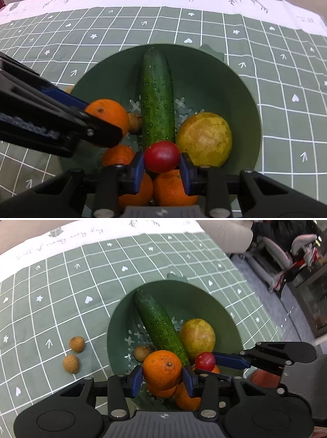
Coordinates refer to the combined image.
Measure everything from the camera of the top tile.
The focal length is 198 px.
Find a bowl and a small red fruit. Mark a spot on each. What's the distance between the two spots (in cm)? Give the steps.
Bowl: pixel (247, 101), depth ≈ 18.8 cm
Small red fruit: pixel (161, 156), depth ≈ 14.1 cm
Difference across the image ≈ 9.6 cm
Depth difference = 18.8 - 14.1 = 4.7 cm
Total distance = √(difference across the image² + depth difference²) = √(9.6² + 4.7²) = 10.7 cm
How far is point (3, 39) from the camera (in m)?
0.42
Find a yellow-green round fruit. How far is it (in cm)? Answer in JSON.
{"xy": [204, 140], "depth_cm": 18.4}
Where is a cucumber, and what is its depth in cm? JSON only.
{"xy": [156, 98], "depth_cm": 20.5}
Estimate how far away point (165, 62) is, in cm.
21.7
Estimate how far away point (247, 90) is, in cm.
18.7
